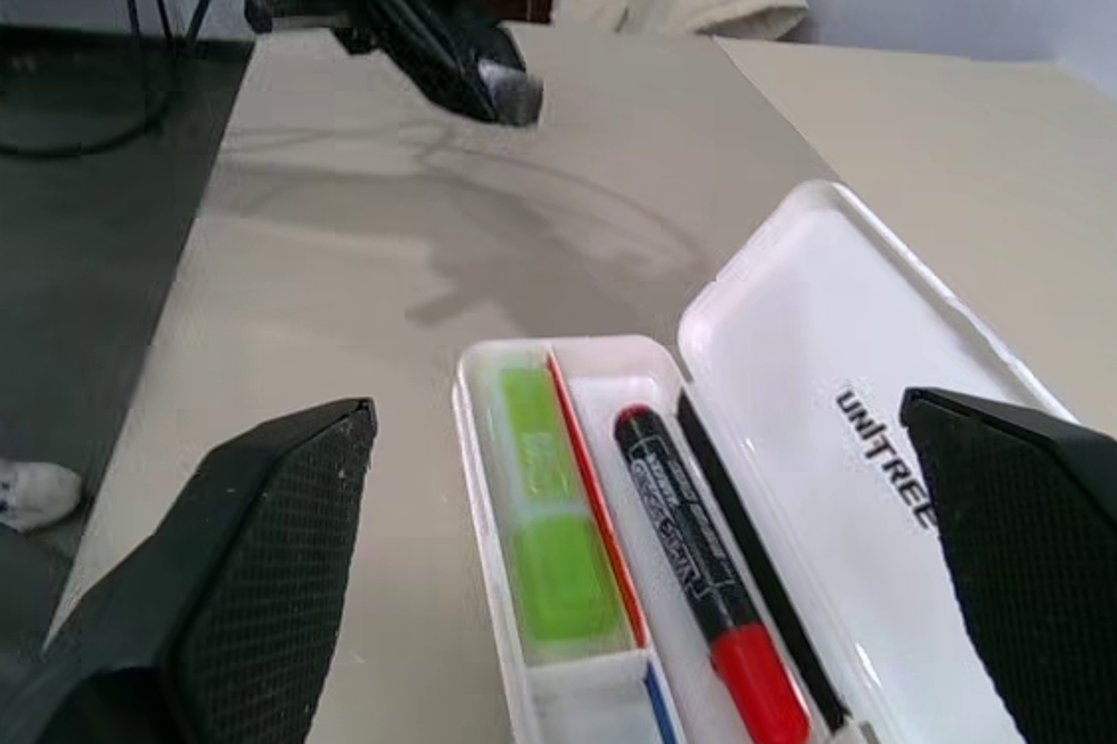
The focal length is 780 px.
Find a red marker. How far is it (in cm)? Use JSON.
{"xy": [744, 659], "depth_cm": 21.7}
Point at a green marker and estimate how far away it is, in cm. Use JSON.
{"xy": [564, 586], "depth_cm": 23.4}
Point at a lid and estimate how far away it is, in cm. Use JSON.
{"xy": [824, 318], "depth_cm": 26.3}
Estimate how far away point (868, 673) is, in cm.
22.5
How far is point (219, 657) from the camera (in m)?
0.061
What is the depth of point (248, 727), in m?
0.065
